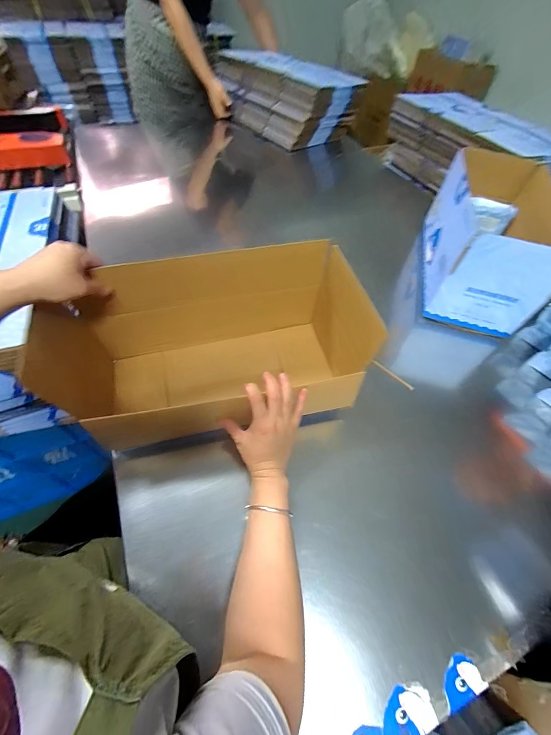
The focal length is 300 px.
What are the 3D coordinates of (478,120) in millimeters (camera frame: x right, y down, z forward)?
(760, -925, 1114)

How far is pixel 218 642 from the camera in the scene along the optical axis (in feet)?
1.152

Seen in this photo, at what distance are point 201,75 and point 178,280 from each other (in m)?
1.738

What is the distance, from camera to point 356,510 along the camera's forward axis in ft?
1.560

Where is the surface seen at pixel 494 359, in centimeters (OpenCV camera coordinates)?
(59.8, -2.3, 80.9)

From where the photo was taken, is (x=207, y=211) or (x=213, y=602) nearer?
(x=213, y=602)

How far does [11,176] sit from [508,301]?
1.675m

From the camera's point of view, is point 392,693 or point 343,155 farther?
point 343,155

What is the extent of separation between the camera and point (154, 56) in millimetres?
1503

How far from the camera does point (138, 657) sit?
208 millimetres

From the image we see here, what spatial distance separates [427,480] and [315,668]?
311 millimetres

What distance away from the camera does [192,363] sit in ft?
1.981

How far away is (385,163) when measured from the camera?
1.361m

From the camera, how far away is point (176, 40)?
144.2cm

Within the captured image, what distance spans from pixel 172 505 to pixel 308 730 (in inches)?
11.79

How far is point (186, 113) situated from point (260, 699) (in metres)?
2.272

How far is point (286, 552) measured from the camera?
1.193 ft

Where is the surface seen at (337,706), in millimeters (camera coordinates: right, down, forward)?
(71, 391, 343)

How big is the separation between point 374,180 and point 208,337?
1.322 m

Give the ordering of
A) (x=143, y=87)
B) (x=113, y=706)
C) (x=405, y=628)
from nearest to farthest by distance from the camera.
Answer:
(x=113, y=706)
(x=405, y=628)
(x=143, y=87)

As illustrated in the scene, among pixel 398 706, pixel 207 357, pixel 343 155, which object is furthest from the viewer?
pixel 343 155

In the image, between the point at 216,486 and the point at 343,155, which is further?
the point at 343,155

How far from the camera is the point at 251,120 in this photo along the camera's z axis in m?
1.436
